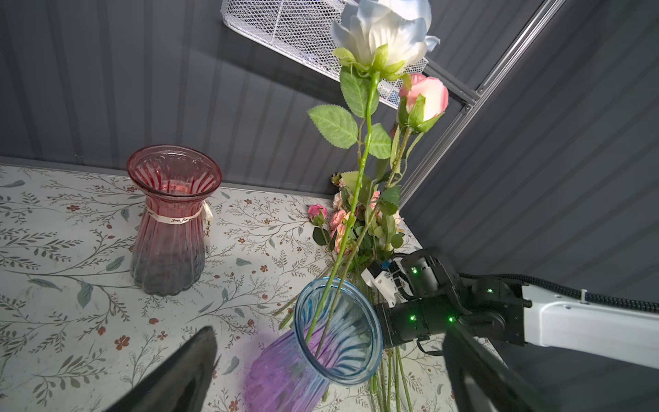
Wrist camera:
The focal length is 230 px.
- From the camera's viewpoint, would 'go left of the red vase at (175,173)' be a good hint for finding the pink rose at (426,86)?
= no
- Slicing the image top to bottom at a point between the stem at (374,95) and the red vase at (175,173), would the red vase at (175,173) be in the right or left half?
= left
- With y measured downward from the top of the image, whose center has the lower y number, the pink rose at (426,86) or the red vase at (175,173)?
= the pink rose
